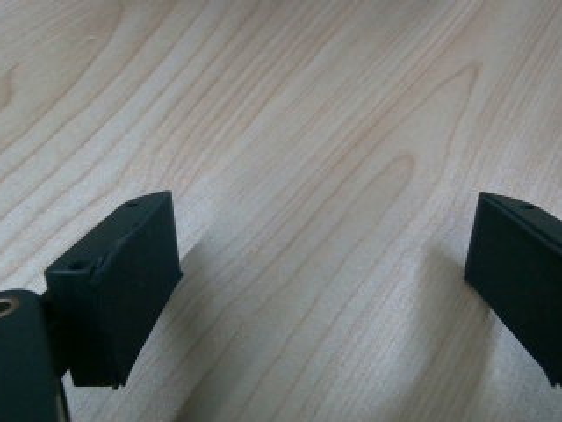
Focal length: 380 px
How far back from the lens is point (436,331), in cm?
9.6 cm
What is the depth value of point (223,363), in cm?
9.5 cm
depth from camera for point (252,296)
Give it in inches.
4.0 in
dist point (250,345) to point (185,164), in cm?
5.8 cm
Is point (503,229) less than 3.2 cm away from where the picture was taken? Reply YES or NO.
NO
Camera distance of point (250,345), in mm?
96 mm
